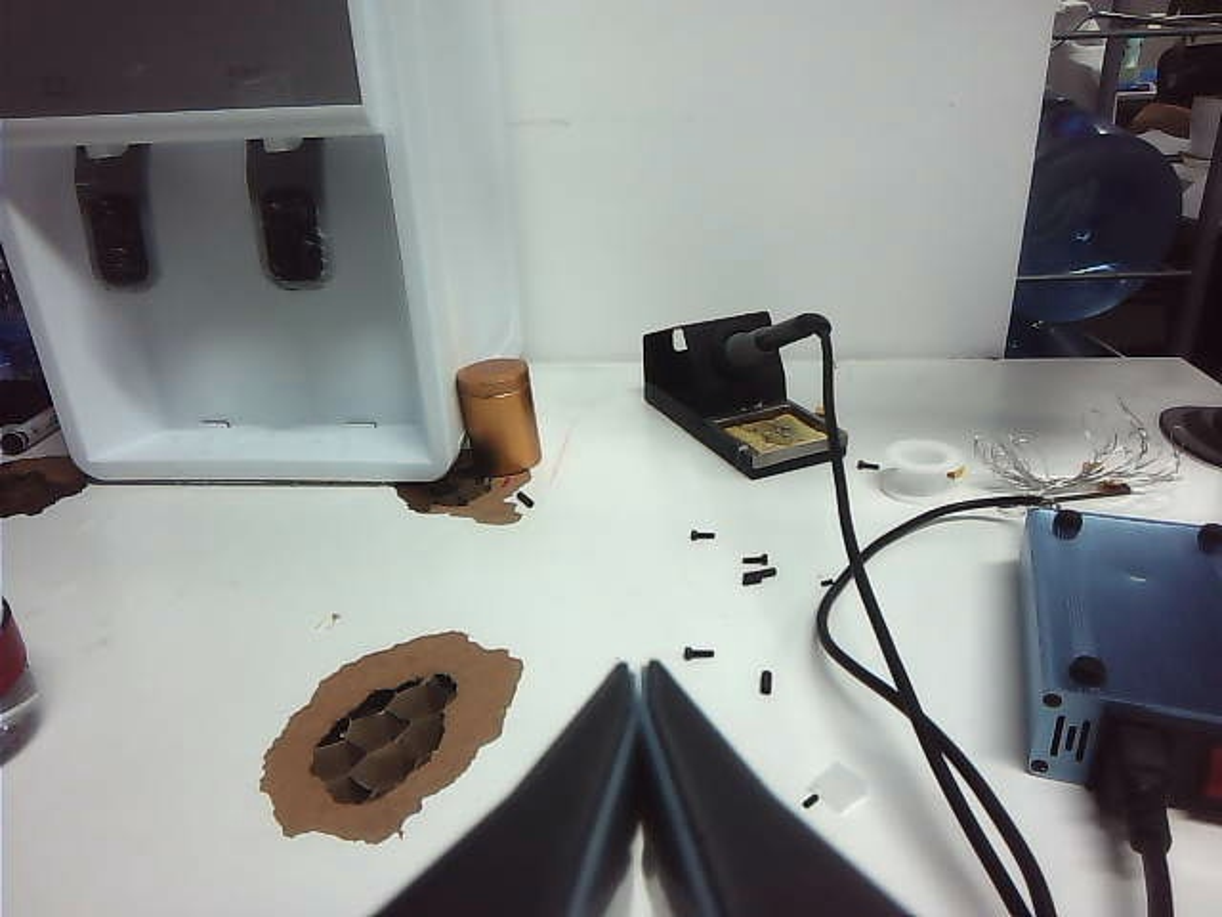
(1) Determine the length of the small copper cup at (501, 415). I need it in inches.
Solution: Best guess, 3.0 inches.
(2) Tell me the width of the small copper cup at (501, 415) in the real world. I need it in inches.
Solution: It's about 1.8 inches across.
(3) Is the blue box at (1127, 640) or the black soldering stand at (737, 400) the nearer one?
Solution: The blue box.
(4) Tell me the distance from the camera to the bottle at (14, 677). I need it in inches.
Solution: About 13.8 inches from the camera.
